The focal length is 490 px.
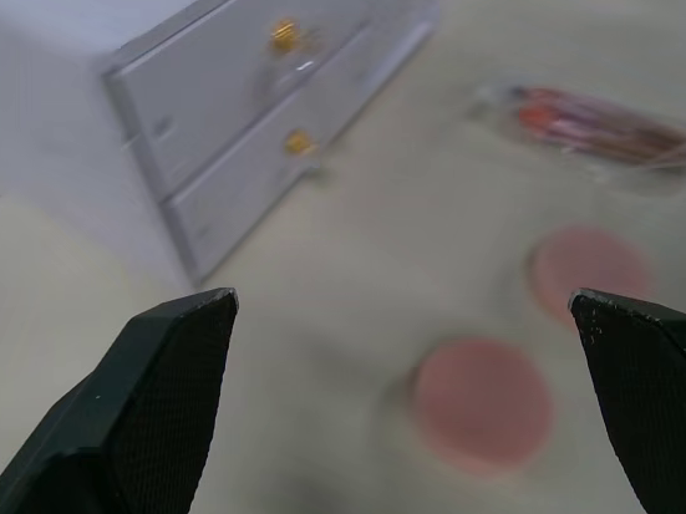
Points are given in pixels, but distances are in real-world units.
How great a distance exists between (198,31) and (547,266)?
189 mm

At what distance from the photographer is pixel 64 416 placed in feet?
0.192

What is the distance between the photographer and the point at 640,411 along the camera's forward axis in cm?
7.5

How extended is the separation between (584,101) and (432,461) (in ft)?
0.897

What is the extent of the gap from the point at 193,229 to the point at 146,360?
0.154 metres

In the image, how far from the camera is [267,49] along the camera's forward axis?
20.3cm

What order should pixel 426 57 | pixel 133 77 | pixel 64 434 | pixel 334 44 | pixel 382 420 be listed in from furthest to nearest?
pixel 426 57 → pixel 334 44 → pixel 382 420 → pixel 133 77 → pixel 64 434

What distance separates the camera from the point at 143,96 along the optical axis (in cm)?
15.9

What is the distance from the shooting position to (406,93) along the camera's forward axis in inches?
13.61

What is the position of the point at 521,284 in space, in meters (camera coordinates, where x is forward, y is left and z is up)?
(0.244, -0.090, -0.014)

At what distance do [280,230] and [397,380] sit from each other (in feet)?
0.342

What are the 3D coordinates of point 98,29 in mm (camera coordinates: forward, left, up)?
(160, 78, 73)

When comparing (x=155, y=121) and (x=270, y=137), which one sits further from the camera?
(x=270, y=137)

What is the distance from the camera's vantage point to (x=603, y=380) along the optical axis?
88 millimetres

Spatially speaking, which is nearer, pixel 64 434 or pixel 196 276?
pixel 64 434

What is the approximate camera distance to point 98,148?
17.6 cm

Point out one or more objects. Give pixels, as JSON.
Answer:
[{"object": "organizer", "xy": [212, 107]}]

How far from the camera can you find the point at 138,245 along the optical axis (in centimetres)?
22.6
